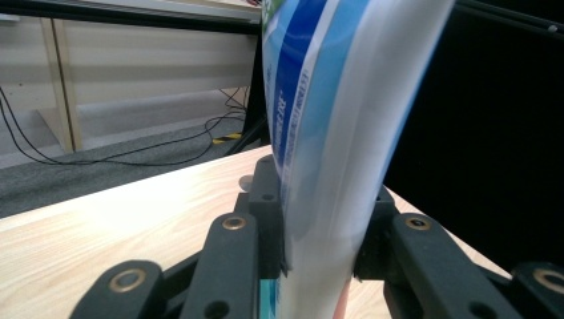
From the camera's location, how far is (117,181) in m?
1.351

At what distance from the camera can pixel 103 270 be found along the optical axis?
0.311 metres

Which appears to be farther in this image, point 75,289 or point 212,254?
point 75,289

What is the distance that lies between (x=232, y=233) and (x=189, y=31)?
164.0 cm

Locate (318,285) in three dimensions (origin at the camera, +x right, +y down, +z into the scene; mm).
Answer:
(10, 35, 80)

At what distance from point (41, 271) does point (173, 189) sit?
180mm

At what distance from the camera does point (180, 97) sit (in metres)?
2.098

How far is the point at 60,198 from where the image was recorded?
119.3 centimetres

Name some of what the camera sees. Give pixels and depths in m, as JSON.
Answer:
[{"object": "tube", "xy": [333, 133], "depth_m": 0.061}]

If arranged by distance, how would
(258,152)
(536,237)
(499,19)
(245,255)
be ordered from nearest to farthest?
(245,255) → (258,152) → (499,19) → (536,237)

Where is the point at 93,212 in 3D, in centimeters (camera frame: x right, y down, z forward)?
(-24.2, 6.7, 36.8)

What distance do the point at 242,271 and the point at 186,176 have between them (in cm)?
43.9

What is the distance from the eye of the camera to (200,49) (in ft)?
5.236

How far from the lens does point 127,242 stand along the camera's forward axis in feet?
1.132

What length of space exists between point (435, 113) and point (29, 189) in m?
1.579

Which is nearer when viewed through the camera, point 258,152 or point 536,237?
point 258,152

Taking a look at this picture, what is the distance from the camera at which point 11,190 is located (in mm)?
1160

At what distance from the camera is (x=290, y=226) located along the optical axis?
76mm
